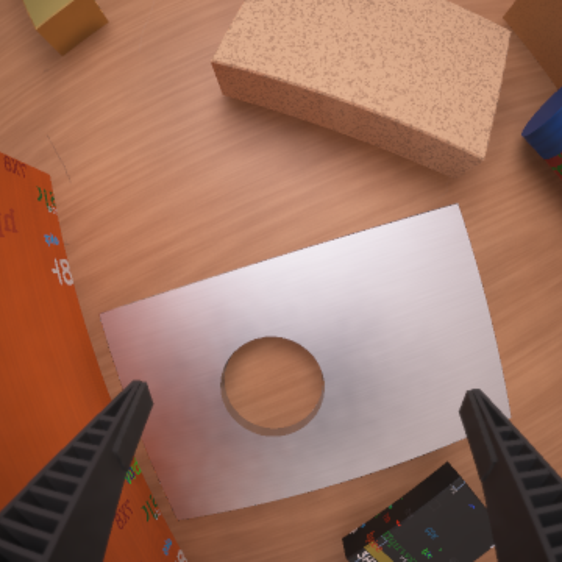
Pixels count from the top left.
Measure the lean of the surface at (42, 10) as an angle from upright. 89°
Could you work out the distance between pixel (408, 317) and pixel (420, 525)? 9.4 cm
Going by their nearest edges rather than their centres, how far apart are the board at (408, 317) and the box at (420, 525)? 1.3 cm
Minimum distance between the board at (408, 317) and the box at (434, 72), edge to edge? 1.3 cm
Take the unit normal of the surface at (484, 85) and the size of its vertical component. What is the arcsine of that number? 90°
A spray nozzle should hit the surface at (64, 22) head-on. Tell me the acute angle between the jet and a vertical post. 90°
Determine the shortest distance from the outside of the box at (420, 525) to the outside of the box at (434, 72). 13.1 cm
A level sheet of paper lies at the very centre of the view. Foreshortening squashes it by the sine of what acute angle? 88°
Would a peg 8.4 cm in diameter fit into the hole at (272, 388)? no
